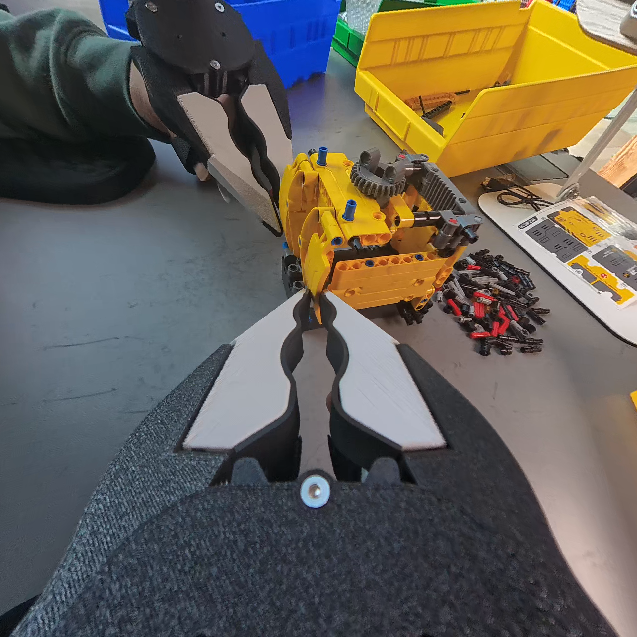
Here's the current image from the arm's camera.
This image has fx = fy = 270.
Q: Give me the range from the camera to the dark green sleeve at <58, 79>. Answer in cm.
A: approx. 21.9 cm
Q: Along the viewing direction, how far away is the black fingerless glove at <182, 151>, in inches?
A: approx. 10.1 in
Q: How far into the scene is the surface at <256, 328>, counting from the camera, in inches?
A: approx. 4.1 in
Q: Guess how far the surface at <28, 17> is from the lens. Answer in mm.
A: approx. 213 mm
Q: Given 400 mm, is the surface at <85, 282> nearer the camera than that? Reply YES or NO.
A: YES
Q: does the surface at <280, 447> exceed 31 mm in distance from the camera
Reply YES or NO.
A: YES
